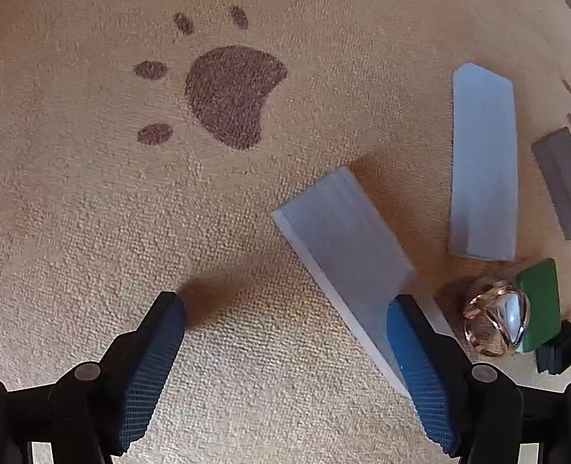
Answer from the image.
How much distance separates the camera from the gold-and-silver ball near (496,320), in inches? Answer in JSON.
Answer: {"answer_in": 5.1}
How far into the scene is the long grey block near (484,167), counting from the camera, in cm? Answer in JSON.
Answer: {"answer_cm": 14.1}
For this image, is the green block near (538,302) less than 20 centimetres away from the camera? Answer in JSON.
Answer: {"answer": true}
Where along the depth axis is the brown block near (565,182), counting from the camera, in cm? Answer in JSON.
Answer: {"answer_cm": 15.6}
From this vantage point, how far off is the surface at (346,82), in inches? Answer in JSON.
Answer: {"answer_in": 5.7}
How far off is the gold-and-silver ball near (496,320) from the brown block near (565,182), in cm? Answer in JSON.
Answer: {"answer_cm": 9.4}
